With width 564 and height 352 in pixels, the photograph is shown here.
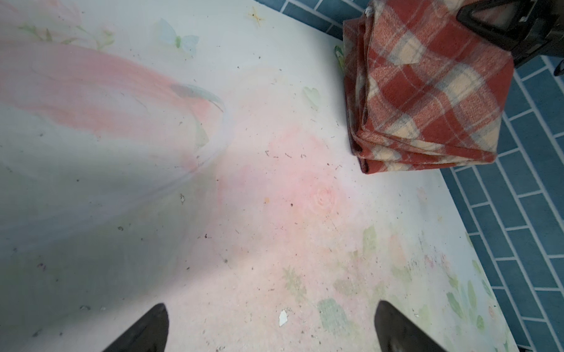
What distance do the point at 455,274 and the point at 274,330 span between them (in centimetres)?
43.3

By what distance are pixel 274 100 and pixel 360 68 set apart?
17.2cm

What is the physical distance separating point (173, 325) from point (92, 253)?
0.071 m

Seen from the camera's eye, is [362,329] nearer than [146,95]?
No

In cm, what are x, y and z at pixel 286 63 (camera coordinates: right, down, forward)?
(0.5, -15.5, 31.9)

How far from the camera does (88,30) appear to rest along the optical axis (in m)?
0.174

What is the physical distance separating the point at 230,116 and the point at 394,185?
0.319 meters

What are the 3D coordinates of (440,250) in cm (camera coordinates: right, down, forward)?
(31.0, 13.7, 42.2)

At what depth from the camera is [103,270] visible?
5.10 inches

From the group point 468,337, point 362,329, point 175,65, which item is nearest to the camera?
point 175,65

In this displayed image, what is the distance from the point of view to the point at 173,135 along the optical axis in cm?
18.6

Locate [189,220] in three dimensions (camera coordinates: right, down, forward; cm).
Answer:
(-7.8, 3.5, 17.0)

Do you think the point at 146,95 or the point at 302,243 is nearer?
the point at 146,95

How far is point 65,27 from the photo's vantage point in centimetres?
16.5

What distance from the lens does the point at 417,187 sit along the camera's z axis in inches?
17.62

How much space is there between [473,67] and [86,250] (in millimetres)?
486

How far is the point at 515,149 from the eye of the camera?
506mm

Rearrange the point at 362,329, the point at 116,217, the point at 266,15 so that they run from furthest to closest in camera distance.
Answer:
1. the point at 266,15
2. the point at 362,329
3. the point at 116,217

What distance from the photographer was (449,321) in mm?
357

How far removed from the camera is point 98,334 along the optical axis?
0.387 feet

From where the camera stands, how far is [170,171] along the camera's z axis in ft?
0.572

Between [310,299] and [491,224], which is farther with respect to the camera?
[491,224]

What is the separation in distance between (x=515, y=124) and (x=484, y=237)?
0.838ft
